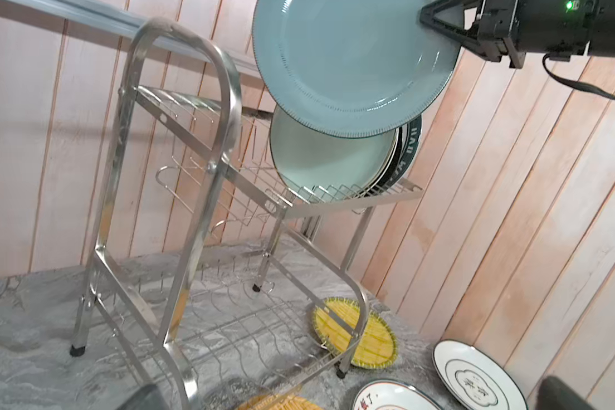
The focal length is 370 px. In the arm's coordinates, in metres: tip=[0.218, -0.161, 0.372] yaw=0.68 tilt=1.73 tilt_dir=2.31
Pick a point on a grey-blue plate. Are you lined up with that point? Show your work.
Grey-blue plate: pixel (346, 27)
Where the gripper would land, going straight down: below the image
Offset right in the image ~ -0.039 m
Offset up in the image ~ 0.361 m
Image right, in the arm's axes = (cos(yaw), sin(yaw)) = (cos(0.68), sin(0.68)) = (0.778, 0.629)
Image up, in the arm's axes = (-sin(yaw), cos(yaw)) = (-0.629, 0.778)
Move = offset right * image right + offset up * image up = -0.039 * (0.778, 0.629) + 0.361 * (-0.629, 0.778) = (-0.257, 0.256) m
Target = tip + move = (0.218, -0.161) + (-0.257, 0.256) = (-0.039, 0.095) m
Length of the move = sqrt((-0.257)**2 + 0.256**2) = 0.363 m
Lined up (within 0.02 m)? 0.363 >= 0.02, so no
